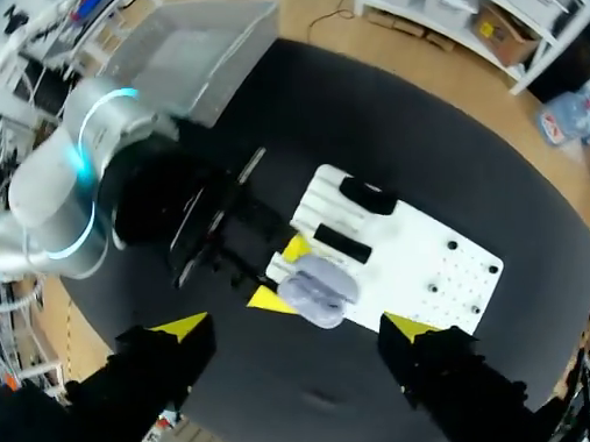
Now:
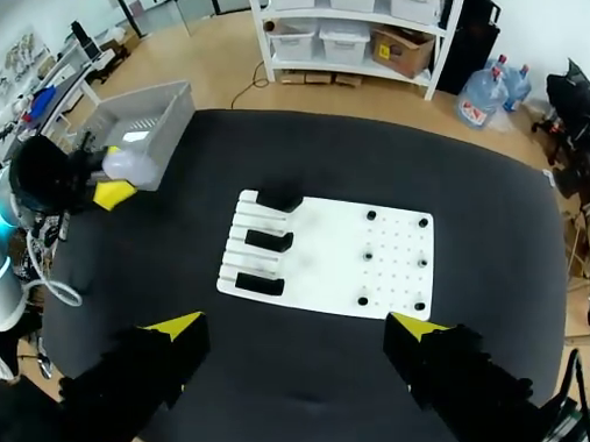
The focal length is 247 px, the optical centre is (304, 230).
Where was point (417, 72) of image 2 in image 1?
[512, 63]
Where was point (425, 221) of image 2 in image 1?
[495, 268]
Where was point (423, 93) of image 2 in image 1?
[510, 85]
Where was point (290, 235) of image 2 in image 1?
[369, 250]
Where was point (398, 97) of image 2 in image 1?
[485, 79]
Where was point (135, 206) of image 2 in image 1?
[183, 142]
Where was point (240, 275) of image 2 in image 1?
[300, 272]
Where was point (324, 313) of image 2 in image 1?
[370, 329]
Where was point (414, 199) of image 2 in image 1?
[494, 237]
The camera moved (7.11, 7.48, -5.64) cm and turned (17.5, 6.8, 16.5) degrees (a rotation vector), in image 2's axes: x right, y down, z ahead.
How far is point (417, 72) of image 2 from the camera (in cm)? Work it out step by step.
In image 1: (512, 63)
Lens distortion: too large to triangulate
Depth by eye ~ 125.2 cm
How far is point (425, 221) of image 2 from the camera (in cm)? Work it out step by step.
In image 1: (495, 268)
Lens distortion: too large to triangulate
Depth by eye ~ 32.7 cm
